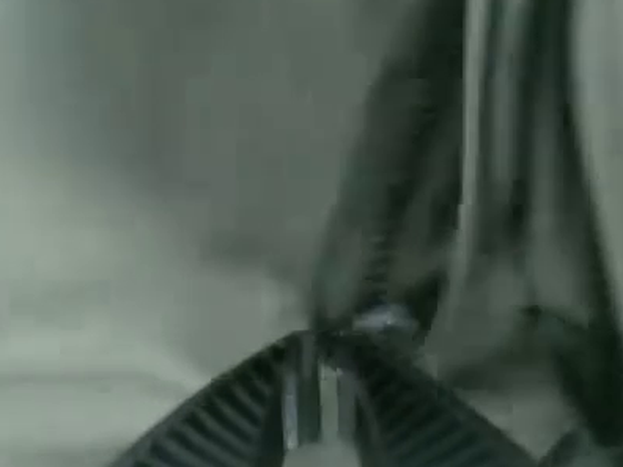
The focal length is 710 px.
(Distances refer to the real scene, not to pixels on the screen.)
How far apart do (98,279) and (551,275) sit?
93mm

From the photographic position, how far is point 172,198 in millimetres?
145

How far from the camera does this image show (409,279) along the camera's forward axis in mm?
142

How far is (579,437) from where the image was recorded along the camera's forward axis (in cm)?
14.6

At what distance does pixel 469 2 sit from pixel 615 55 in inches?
1.11

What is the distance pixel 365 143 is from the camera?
0.14 metres

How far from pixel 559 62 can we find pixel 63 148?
0.10 m

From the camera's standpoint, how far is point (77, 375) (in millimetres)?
158

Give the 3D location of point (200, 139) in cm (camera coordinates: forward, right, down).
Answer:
(14.0, -2.2, -1.8)

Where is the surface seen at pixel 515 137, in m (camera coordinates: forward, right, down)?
(0.131, 0.038, -0.018)

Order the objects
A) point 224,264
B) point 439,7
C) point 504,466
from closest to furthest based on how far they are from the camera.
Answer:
1. point 504,466
2. point 439,7
3. point 224,264

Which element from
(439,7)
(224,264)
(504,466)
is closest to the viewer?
(504,466)

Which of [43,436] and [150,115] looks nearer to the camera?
[150,115]

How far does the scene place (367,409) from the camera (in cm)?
11.9

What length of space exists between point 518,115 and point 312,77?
3.9 cm

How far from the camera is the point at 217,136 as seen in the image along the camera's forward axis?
0.458 ft

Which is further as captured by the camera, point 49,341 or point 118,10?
point 49,341

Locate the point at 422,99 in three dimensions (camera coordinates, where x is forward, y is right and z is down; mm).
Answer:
(132, 21, -25)

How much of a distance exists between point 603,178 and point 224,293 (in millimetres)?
79

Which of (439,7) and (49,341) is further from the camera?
(49,341)

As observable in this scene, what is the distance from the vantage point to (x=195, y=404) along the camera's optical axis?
0.12m

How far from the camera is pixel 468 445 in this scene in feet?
0.34
